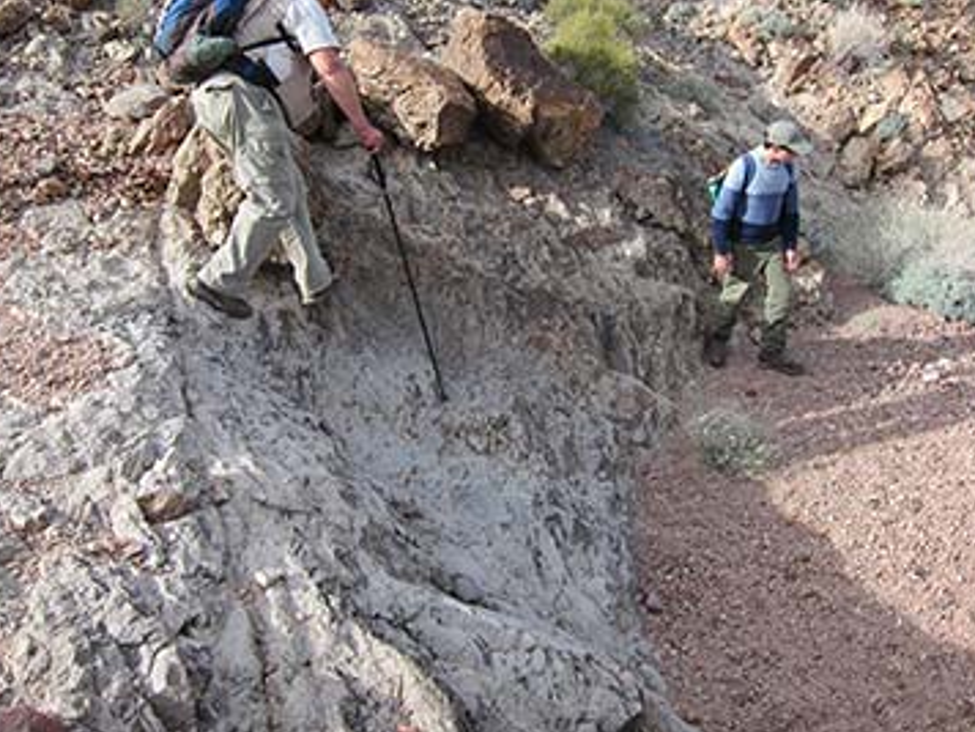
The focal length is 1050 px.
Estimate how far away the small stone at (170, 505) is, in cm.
383.0
